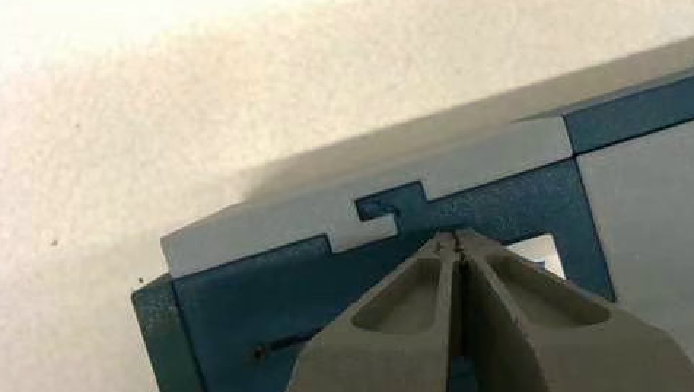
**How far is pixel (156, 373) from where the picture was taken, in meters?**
approx. 0.156m

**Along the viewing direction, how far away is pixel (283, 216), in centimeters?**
approx. 15.0cm

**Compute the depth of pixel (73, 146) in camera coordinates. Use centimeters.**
approx. 24.1cm

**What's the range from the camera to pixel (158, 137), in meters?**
approx. 0.239m

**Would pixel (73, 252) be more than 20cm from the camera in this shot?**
yep

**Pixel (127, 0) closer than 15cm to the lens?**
nope

